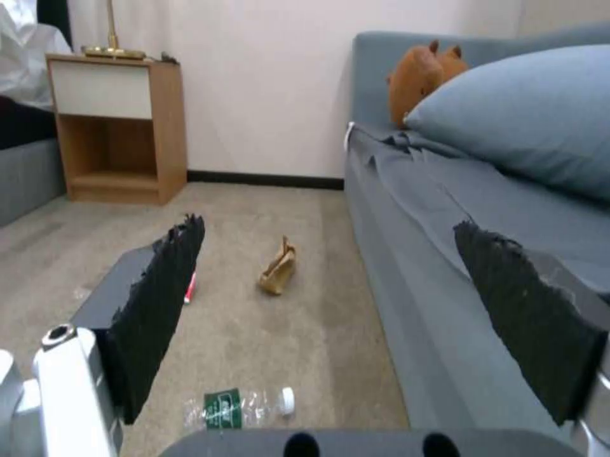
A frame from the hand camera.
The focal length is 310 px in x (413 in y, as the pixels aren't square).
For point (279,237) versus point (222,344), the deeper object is point (279,237).
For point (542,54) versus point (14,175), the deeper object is point (14,175).
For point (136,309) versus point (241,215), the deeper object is point (241,215).
